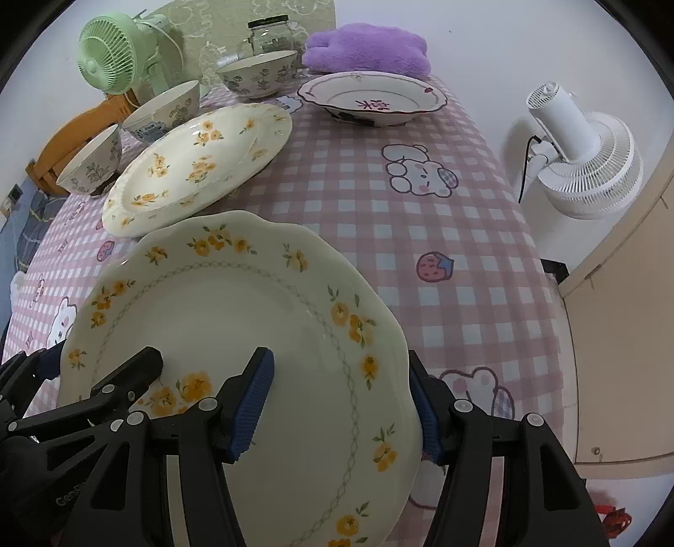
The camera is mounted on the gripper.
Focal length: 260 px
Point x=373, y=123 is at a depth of 23.0 centimeters.
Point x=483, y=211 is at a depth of 17.5 centimeters.
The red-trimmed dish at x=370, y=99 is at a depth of 27.1 centimeters.
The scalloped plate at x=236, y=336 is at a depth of 12.9 centimeters.
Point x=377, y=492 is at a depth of 7.2 centimeters.
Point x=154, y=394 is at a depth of 11.5 centimeters.
